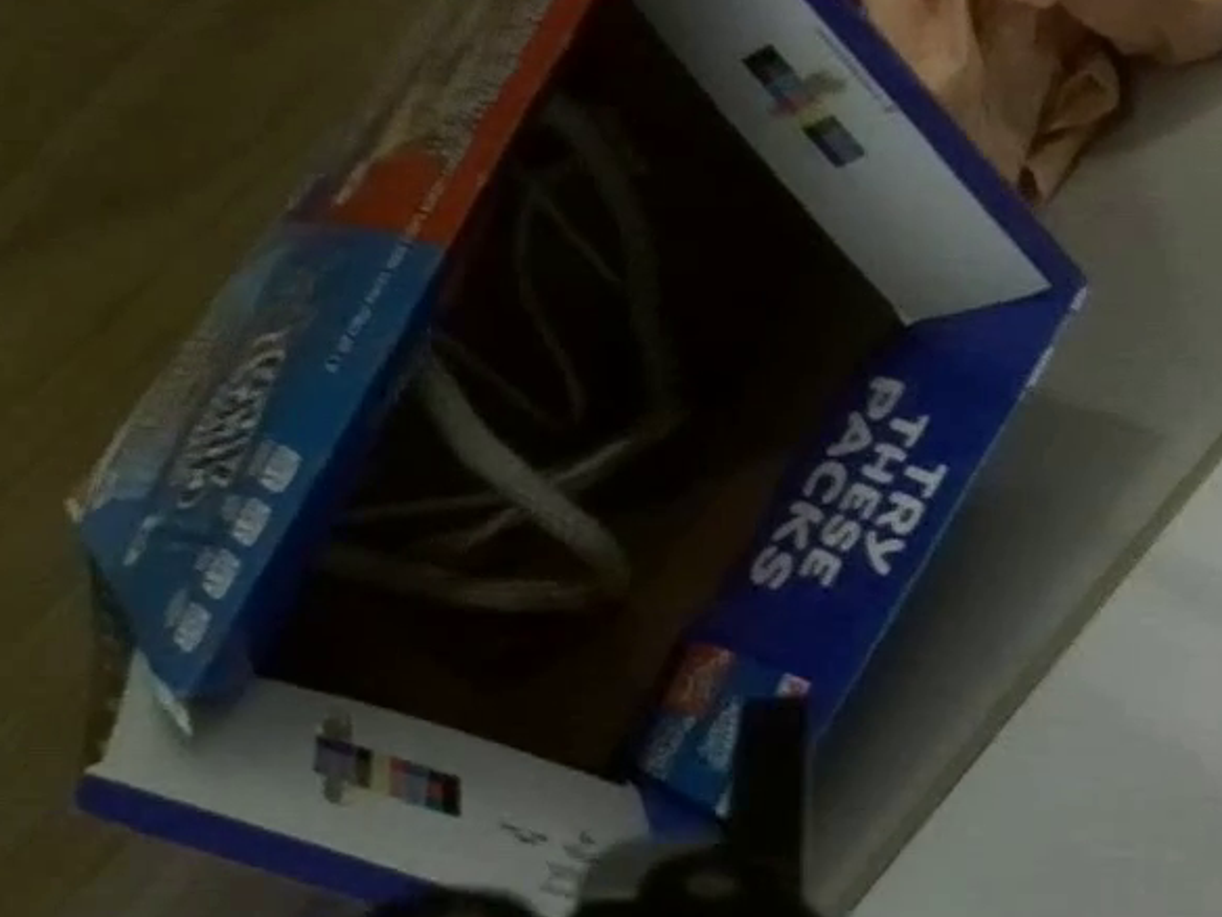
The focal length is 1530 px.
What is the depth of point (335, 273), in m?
0.389
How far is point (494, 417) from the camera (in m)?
0.572
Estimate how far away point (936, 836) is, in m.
0.447
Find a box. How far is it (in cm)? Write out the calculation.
Location: (381, 740)
Edges: (252, 862), (880, 42)
Size in the image = sqrt((880 - 252)^2 + (862 - 42)^2) = 1033 px
Actual size ≈ 25.8 cm
Distance = focal length * actual size / size in the image = 1530 * 25.8 / 1033 = 38.2 cm
